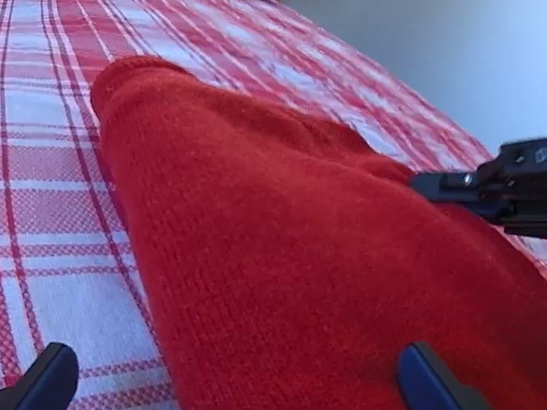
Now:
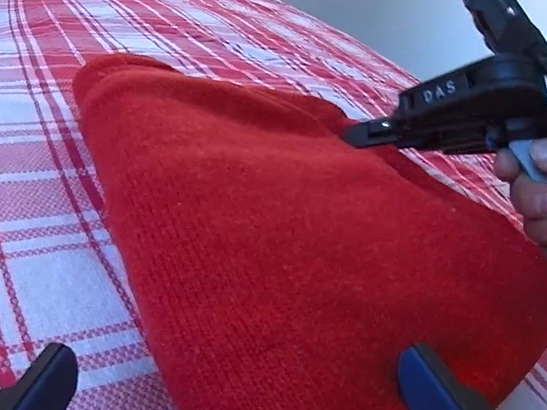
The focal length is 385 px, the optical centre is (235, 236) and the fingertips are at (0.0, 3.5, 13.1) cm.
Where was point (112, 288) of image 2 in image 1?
[140, 321]
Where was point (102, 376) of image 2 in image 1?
out of view
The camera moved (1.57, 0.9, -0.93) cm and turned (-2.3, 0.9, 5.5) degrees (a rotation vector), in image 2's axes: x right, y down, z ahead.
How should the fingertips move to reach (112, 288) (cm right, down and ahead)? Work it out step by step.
Same point in image 1: (140, 321)
Lens distortion: too large to triangulate
Depth ~ 15.7 cm
Right of the camera ~ -5.2 cm
Down from the camera ~ 2.2 cm
From the fingertips = (right, down, depth) - fingertips = (-5.2, 2.2, 15.7) - (0.0, 3.5, 13.1) = (-5.2, -1.3, 2.6) cm
Between the fingers? no
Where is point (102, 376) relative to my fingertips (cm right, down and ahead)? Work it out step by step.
Same point in image 1: out of view, so can't triangulate
Depth ~ 12.7 cm
Right of the camera ~ -4.8 cm
Down from the camera ~ 5.1 cm
From the fingertips = (right, down, depth) - fingertips = (-4.8, 5.1, 12.7) - (0.0, 3.5, 13.1) = (-4.8, 1.6, -0.4) cm
Between the fingers? maybe
